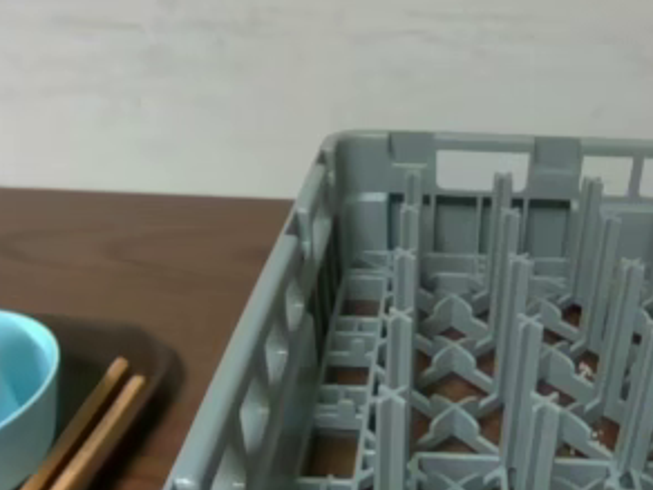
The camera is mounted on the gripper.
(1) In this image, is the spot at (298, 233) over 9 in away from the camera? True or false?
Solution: True.
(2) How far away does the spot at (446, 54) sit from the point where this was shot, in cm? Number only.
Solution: 56.0
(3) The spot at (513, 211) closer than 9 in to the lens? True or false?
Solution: False.
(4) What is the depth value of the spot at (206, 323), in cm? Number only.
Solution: 46.3
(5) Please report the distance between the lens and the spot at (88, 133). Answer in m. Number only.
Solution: 0.643
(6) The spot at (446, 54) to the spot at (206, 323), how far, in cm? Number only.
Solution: 27.3
